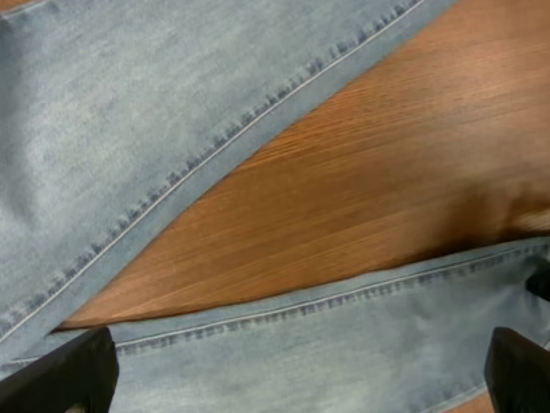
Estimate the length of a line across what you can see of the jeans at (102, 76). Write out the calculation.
Actual size ≈ 18.4 cm
Endpoints: (39, 0), (200, 195)
Size in pixels = √((200 − 39)² + (195 − 0)²) = 253 px
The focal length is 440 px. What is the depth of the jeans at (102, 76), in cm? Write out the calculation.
Distance = focal length × actual size ÷ size in pixels = 440 × 18.4 ÷ 253 = 32.0 cm
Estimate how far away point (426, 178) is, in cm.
41.0
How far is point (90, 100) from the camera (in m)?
0.330
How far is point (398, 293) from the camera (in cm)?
41.0
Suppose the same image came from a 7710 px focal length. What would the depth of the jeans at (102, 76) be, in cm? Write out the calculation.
Distance = focal length × actual size ÷ size in pixels = 7710 × 18.4 ÷ 253 = 560.7 cm
